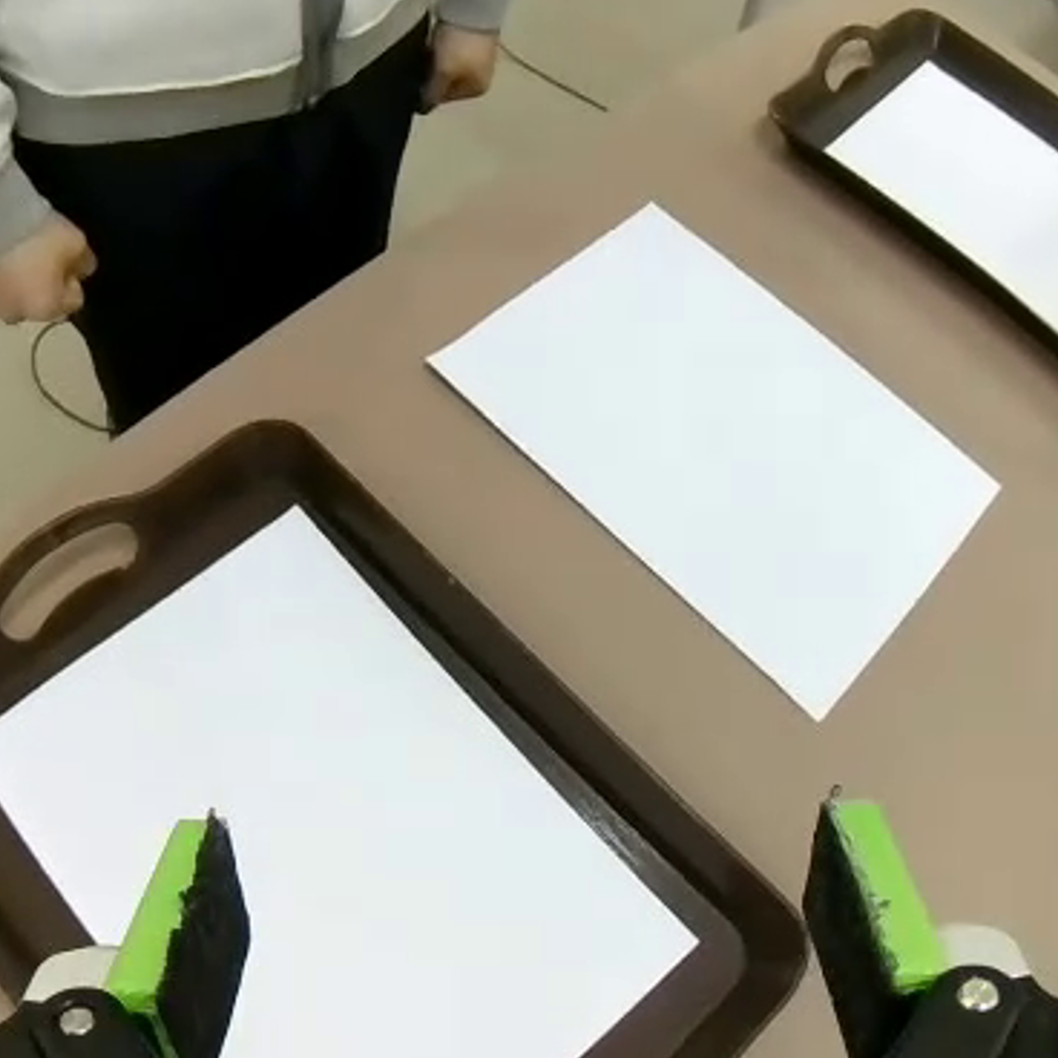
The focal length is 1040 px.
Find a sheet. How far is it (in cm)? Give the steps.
Position in the image: (760, 470)
Opposite edges: (549, 276), (910, 605)
Apparent size = √((910 − 549)² + (605 − 276)²) = 488 px
Real size ≈ 29.4 cm
Depth = focal length × real size ÷ apparent size = 1040 × 29.4 ÷ 488 = 62.7 cm
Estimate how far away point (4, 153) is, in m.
0.587
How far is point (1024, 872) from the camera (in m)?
0.489
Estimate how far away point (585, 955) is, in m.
0.449
